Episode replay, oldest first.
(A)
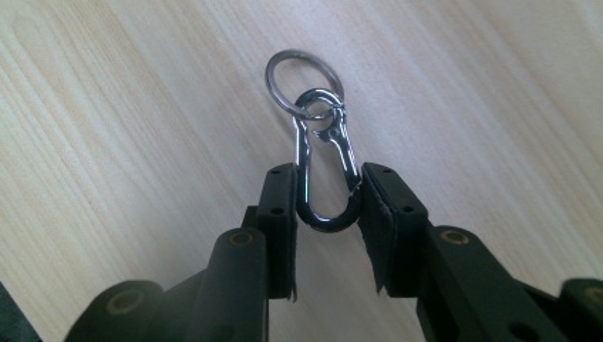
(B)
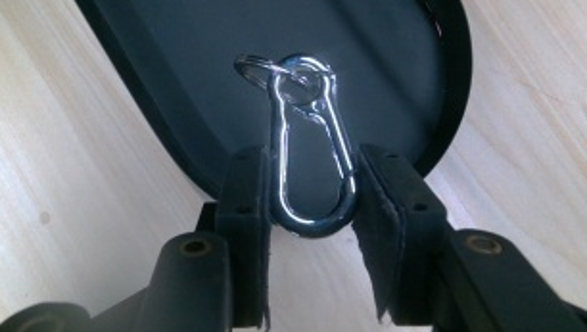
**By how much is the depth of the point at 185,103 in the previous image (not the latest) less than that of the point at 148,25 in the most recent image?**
9.3 centimetres

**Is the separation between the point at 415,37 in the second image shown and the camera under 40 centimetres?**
Yes

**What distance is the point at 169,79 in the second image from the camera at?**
~21.8 centimetres

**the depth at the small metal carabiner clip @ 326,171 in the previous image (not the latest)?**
~10.3 centimetres

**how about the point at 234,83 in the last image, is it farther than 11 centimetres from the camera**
Yes

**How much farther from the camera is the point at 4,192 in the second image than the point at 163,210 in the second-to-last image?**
8.7 centimetres

